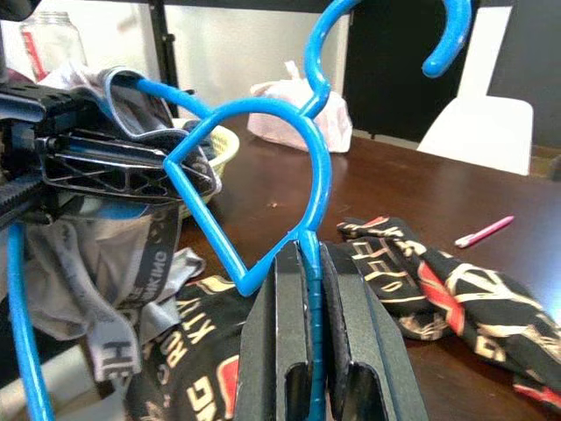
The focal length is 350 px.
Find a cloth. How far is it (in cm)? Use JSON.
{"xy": [436, 296], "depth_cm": 31.5}
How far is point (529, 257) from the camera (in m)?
0.436
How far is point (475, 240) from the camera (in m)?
0.468
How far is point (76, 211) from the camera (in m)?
0.167
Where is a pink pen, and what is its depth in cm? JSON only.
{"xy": [472, 239], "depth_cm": 47.0}
